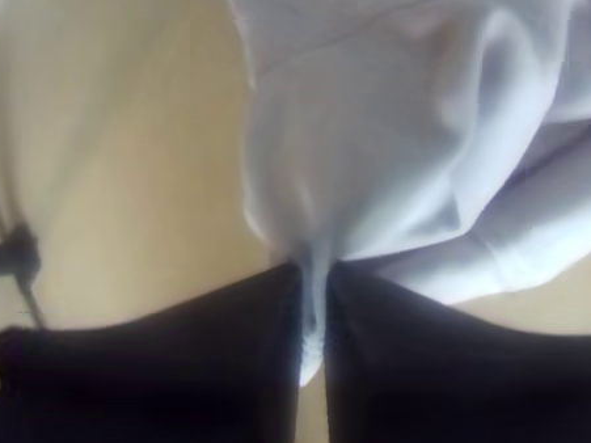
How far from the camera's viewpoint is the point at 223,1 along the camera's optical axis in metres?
0.232

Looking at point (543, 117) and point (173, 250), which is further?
point (173, 250)

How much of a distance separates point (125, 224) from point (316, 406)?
16.3 centimetres

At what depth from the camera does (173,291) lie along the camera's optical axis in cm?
26.6

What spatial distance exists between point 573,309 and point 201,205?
0.651 ft

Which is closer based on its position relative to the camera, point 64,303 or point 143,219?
point 143,219

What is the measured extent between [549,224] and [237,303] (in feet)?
0.459

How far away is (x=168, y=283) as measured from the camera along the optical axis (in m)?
0.268

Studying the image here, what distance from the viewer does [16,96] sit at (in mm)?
342

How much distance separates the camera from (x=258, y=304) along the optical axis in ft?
0.248

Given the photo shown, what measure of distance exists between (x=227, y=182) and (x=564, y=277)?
0.173 m

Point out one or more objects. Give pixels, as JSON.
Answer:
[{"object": "t-shirt", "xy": [380, 142]}]

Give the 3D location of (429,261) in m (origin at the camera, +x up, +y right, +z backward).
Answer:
(-0.017, 0.052, -0.171)

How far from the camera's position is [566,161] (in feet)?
0.526

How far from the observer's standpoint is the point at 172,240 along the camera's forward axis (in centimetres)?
26.3

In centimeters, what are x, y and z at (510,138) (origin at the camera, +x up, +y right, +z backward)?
(3.0, 8.4, -15.9)

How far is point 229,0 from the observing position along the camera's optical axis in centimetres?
22.8

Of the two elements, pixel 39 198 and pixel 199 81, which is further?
pixel 39 198
